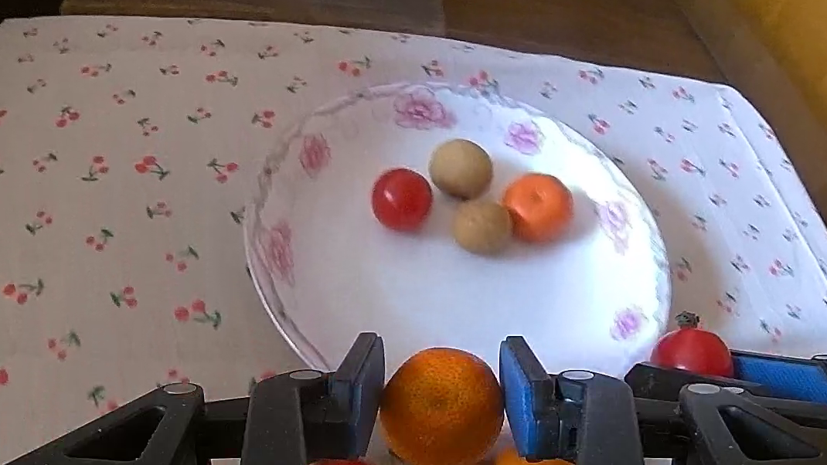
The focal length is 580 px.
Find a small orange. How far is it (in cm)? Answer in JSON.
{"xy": [537, 206], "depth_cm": 26.9}
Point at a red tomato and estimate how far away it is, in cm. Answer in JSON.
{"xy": [402, 198], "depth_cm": 25.2}
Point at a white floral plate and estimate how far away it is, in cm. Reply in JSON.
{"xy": [371, 313], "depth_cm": 23.6}
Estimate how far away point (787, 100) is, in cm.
82.1
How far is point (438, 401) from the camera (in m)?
0.13
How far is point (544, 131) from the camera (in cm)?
30.2
